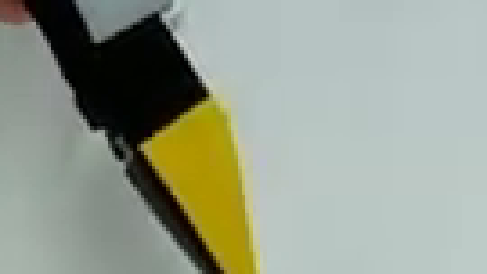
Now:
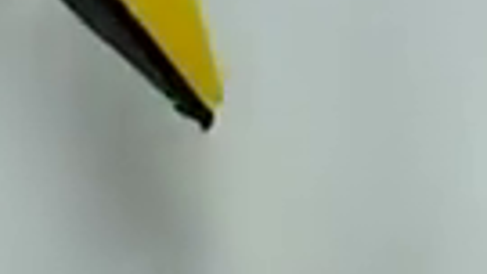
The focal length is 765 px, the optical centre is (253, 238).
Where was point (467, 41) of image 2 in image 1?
[446, 221]
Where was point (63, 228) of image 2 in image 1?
out of view
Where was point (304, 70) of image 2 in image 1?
[314, 233]
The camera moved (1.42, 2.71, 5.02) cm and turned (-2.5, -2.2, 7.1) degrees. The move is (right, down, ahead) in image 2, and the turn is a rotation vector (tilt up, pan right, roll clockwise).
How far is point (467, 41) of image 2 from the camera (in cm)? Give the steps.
In image 1: (446, 221)
Lens distortion: too large to triangulate
Estimated depth ≈ 18.8 cm
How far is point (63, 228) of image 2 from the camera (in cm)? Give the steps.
In image 1: out of view, so can't triangulate
Estimated depth ≈ 17.1 cm
